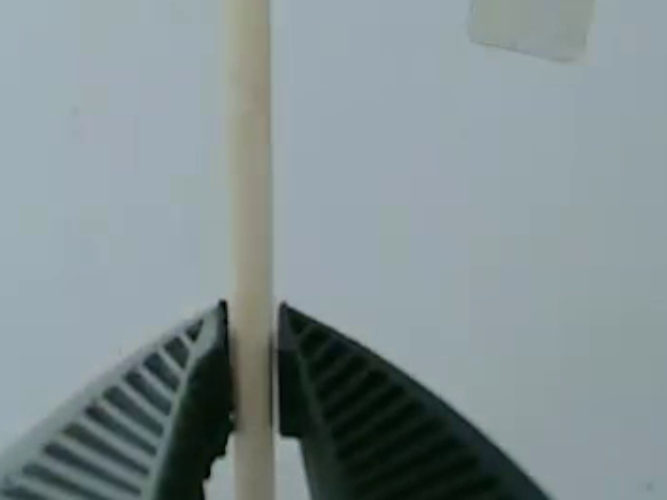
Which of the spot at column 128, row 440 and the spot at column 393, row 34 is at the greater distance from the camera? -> The spot at column 393, row 34, it's more distant.
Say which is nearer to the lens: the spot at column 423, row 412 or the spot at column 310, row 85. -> The spot at column 423, row 412 is in front.
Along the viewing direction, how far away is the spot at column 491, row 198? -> I'd estimate 35.1 cm.
